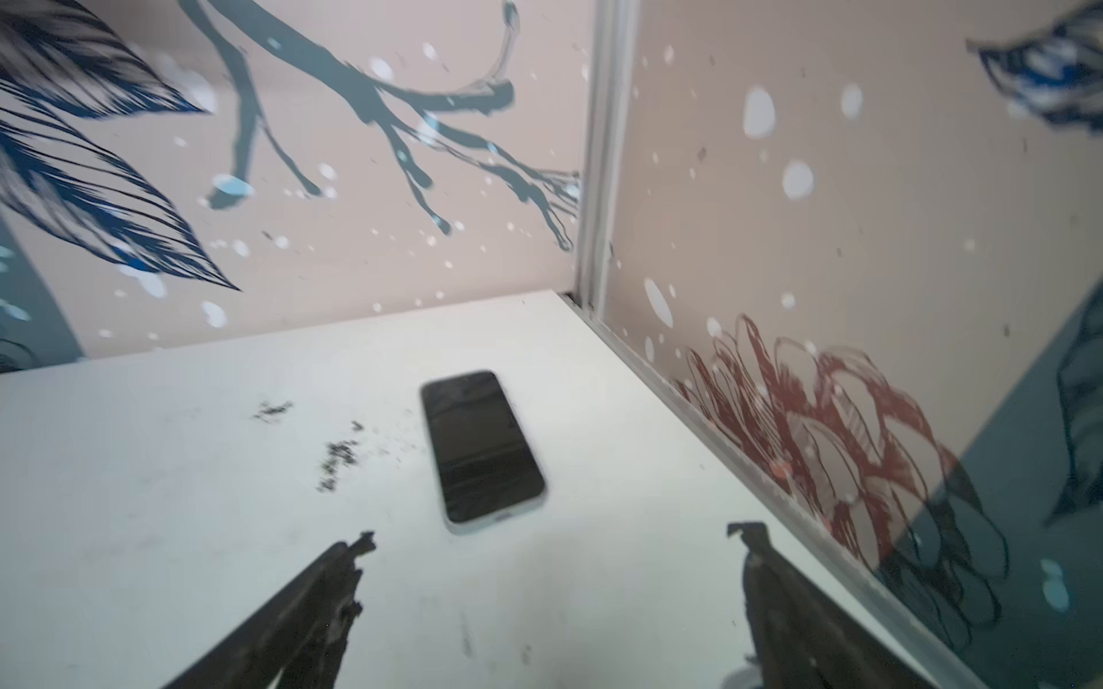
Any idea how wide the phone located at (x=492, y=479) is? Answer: That'd be about 69 mm.
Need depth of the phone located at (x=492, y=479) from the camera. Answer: I'd estimate 278 mm.
